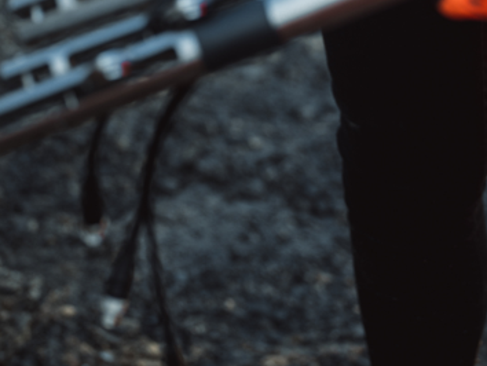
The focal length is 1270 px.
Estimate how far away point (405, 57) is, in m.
1.098
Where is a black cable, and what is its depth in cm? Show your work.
Position in the image: (143, 208)
Edge pixels: (121, 310), (179, 87)
Apparent size = √((179 − 121)² + (310 − 87)²) = 230 px
Actual size ≈ 15.3 cm
Depth = focal length × actual size ÷ apparent size = 1270 × 15.3 ÷ 230 = 84.5 cm
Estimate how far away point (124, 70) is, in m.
0.721
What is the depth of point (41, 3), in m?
0.753
